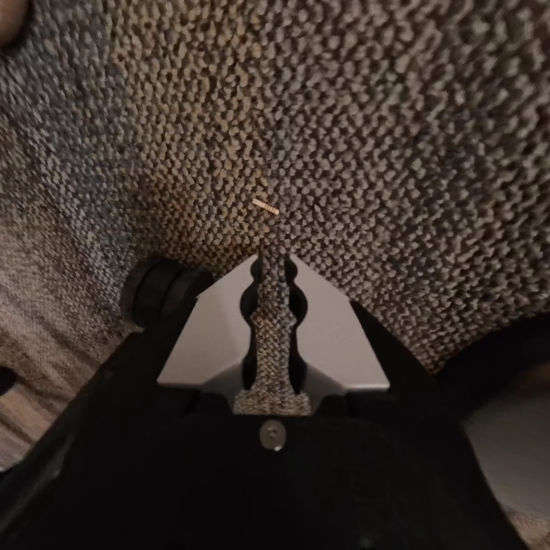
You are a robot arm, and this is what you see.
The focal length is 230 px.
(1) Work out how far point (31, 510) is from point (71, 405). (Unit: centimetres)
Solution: about 6.2 centimetres
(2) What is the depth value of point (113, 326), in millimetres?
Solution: about 293 millimetres
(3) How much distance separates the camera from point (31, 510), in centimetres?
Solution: about 14.9 centimetres
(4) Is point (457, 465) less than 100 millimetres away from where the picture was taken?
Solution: yes
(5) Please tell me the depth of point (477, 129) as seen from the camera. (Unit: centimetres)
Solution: about 10.9 centimetres
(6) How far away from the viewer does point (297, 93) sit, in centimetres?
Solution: about 12.2 centimetres
